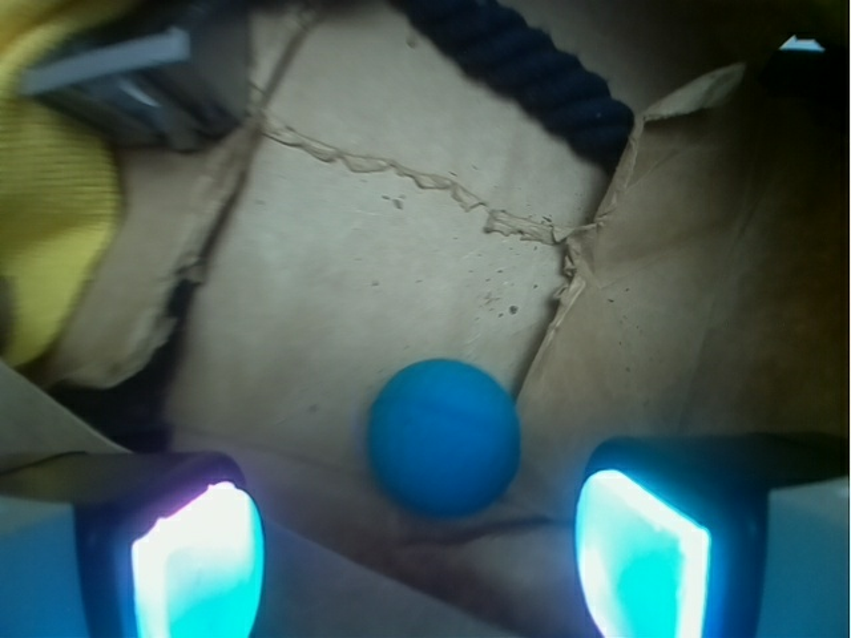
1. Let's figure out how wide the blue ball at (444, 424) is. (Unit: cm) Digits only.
3.8
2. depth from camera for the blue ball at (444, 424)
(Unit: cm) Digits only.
10.2
